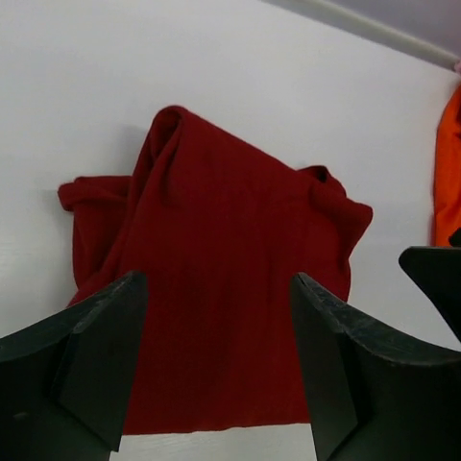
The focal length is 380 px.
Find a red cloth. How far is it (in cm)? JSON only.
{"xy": [214, 218], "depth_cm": 27.8}
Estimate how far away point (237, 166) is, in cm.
29.2
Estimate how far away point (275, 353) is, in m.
0.302
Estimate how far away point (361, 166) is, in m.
0.418
